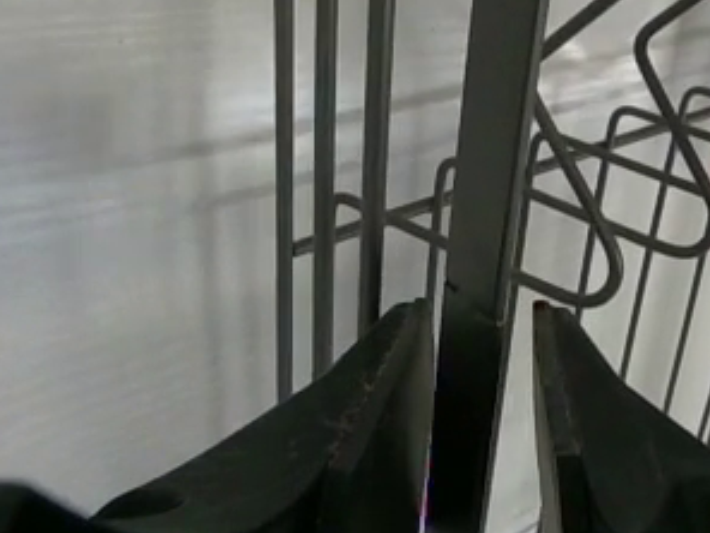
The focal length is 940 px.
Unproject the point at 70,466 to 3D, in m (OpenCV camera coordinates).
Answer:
(-0.064, 0.045, 0.233)

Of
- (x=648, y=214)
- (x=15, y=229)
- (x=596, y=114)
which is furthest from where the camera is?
(x=648, y=214)

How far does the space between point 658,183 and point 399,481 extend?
0.736 feet

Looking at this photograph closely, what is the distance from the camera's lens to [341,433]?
0.095 meters

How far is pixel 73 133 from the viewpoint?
0.626 feet

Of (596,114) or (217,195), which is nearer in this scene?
(217,195)

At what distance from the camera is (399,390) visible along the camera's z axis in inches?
4.64

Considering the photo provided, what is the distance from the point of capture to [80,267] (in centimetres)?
20.7

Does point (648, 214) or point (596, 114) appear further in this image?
point (648, 214)

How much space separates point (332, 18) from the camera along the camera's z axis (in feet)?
0.645

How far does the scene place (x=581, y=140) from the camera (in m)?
0.276

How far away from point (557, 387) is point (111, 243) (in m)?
0.128

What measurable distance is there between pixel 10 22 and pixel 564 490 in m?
0.133

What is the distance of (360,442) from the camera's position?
9.5 centimetres

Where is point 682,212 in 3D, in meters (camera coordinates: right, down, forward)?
(0.121, -0.020, 0.334)

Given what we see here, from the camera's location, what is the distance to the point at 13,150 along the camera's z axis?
18.6 centimetres

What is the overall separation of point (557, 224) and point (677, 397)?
15.9cm

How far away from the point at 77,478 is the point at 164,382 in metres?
0.029

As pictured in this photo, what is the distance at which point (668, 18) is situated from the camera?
264 mm

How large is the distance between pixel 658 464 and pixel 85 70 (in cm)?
14.2

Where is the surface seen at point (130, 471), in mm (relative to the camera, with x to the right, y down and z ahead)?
(-53, 49, 244)

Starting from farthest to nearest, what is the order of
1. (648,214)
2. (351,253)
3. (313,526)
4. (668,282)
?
(668,282) → (648,214) → (351,253) → (313,526)

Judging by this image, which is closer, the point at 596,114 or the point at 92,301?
the point at 92,301
